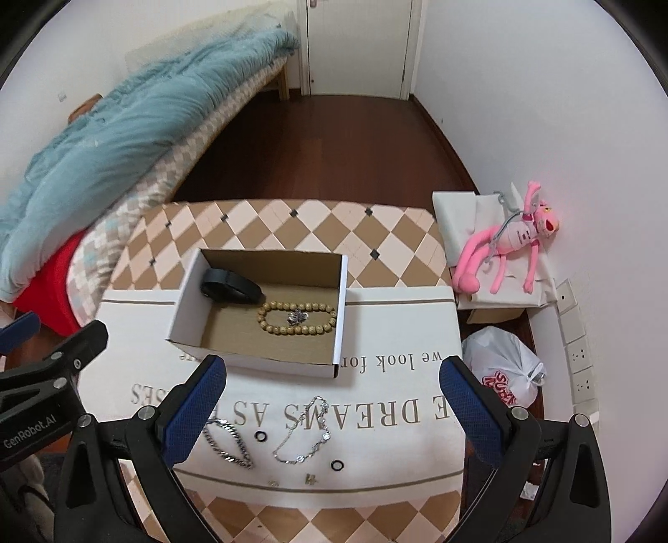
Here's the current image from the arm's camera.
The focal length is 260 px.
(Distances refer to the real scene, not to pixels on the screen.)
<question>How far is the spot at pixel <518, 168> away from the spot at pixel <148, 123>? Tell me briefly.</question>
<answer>About 1147 millimetres, straight-line.</answer>
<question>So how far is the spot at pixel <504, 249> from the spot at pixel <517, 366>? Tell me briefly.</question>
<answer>Roughly 348 millimetres.</answer>
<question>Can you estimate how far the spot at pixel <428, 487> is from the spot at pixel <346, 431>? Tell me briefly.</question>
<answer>Estimated: 122 millimetres.</answer>
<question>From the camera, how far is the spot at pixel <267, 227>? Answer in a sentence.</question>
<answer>The depth is 387 millimetres.</answer>
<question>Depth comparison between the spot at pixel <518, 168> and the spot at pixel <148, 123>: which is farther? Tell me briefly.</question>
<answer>Probably the spot at pixel <518, 168>.</answer>
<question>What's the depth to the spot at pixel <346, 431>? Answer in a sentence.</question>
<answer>I'd say 245 millimetres.</answer>
